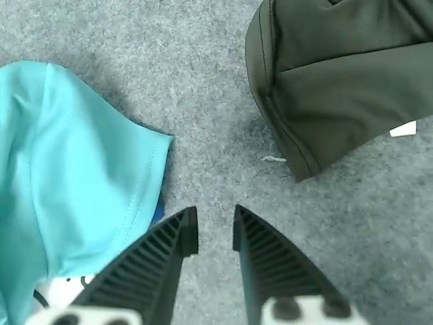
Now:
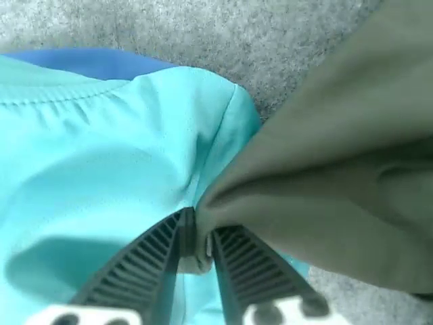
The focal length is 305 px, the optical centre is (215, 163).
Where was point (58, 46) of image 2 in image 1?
out of view
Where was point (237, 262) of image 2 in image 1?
on the gripper
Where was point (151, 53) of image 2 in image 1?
hidden
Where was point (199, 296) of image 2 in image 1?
[59, 239]
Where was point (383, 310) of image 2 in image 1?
hidden
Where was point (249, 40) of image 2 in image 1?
[91, 49]
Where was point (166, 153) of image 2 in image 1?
out of view
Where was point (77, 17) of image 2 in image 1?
out of view
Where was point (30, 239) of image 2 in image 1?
out of view
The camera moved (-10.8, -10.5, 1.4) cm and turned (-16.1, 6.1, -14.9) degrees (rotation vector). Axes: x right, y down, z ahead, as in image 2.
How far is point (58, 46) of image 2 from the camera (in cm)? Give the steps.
Same point in image 1: out of view, so can't triangulate
Depth by eye ~ 19.7 cm
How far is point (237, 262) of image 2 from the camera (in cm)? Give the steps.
Same point in image 1: it moves with the camera, so can't triangulate
Depth by eye ~ 9.8 cm
